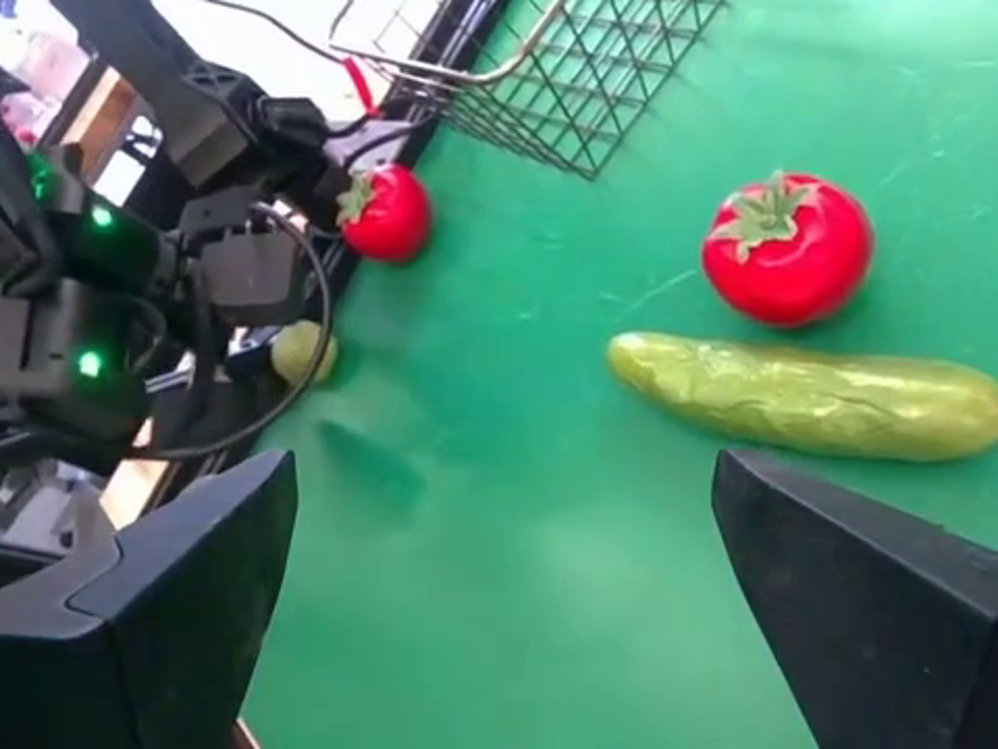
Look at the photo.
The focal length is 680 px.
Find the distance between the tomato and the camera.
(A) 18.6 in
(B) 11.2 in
(B)
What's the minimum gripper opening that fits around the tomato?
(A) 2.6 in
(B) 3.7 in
(A)
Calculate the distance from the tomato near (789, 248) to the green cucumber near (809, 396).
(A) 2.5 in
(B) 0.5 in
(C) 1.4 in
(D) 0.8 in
(A)
